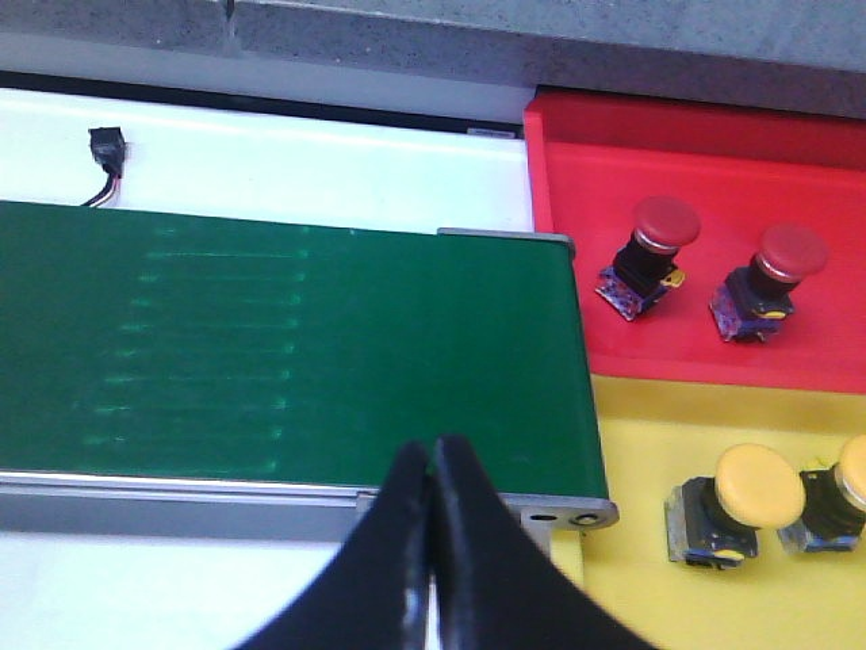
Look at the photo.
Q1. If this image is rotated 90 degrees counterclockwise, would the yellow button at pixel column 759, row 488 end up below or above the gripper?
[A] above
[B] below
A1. A

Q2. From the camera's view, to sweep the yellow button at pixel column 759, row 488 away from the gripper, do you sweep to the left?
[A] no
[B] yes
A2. A

